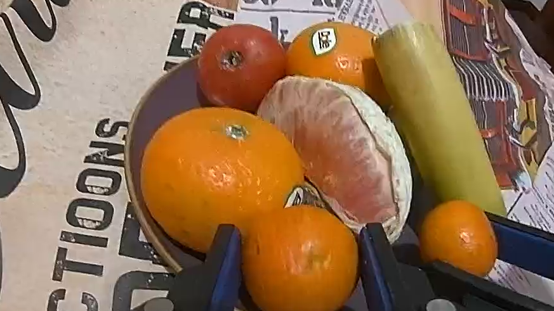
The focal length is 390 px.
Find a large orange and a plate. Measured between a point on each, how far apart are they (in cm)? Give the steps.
Large orange: pixel (213, 166), depth: about 12.9 cm
Plate: pixel (174, 92), depth: about 20.0 cm
Offset across the image: about 5.1 cm
Depth offset = 20.0 - 12.9 = 7.1 cm
Total distance = sqrt(offset across the image^2 + depth offset^2) = sqrt(5.1^2 + 7.1^2) = 8.7 cm
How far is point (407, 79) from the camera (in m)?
0.171
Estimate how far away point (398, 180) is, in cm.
13.4
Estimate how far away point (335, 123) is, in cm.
15.6
